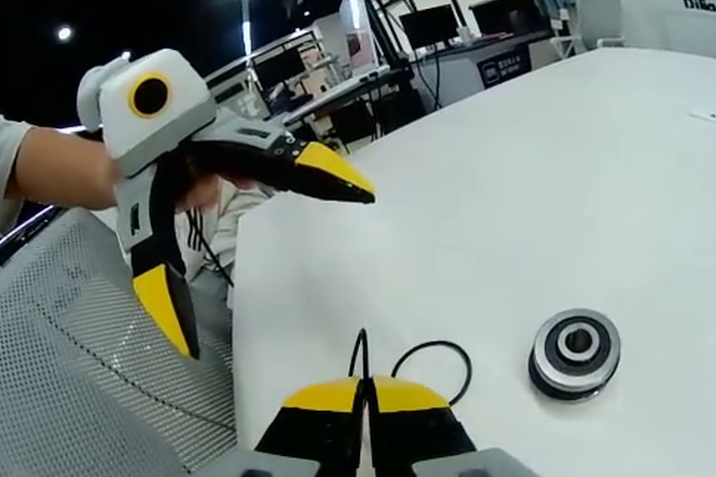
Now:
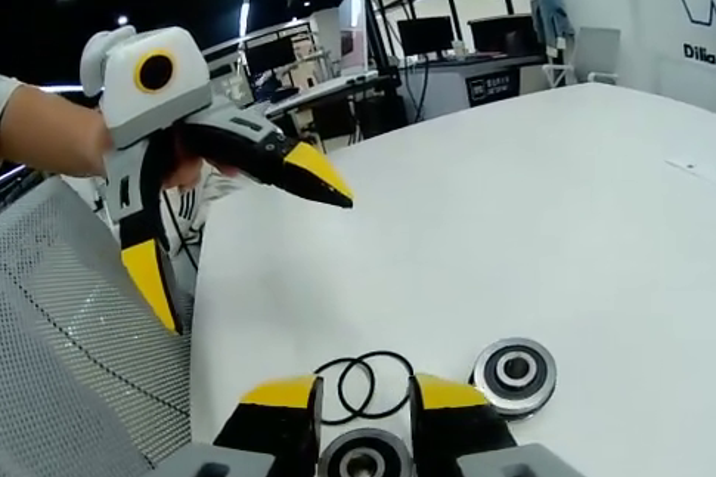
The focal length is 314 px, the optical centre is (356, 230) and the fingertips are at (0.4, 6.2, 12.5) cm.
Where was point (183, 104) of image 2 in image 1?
[186, 123]
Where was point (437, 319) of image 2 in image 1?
[487, 300]
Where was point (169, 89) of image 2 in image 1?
[167, 110]
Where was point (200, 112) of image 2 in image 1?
[204, 129]
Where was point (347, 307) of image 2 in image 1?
[389, 301]
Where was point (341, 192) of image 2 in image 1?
[361, 187]
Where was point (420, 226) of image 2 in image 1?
[452, 211]
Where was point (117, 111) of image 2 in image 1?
[119, 140]
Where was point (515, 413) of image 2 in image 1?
[579, 390]
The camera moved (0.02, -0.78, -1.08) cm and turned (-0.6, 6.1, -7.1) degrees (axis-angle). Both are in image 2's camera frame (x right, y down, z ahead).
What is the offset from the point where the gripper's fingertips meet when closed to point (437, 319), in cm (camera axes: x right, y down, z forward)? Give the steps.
In image 1: (487, 300)
Lens distortion: too large to triangulate
Depth by eye ≈ 18.7 cm
Right of the camera ≈ 5.1 cm
Down from the camera ≈ 5.6 cm
Offset = (right, down, depth) - fingertips = (5.1, 5.6, 18.7) - (0.4, 6.2, 12.5) = (4.7, -0.6, 6.2) cm
Is that point where the fingertips would close? no
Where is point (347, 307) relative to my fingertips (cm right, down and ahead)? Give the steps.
In image 1: (389, 301)
Lens distortion: small
With the camera's turn undone = (389, 301) rotated by (0.6, -6.1, 7.1) degrees = (347, 299)
Disparity in y = 299 - 307 = -8 px, too small to triangulate
Depth by eye ≈ 21.7 cm
Right of the camera ≈ -0.6 cm
Down from the camera ≈ 5.5 cm
Offset = (right, down, depth) - fingertips = (-0.6, 5.5, 21.7) - (0.4, 6.2, 12.5) = (-1.0, -0.7, 9.2) cm
Is that point where the fingertips would close? no
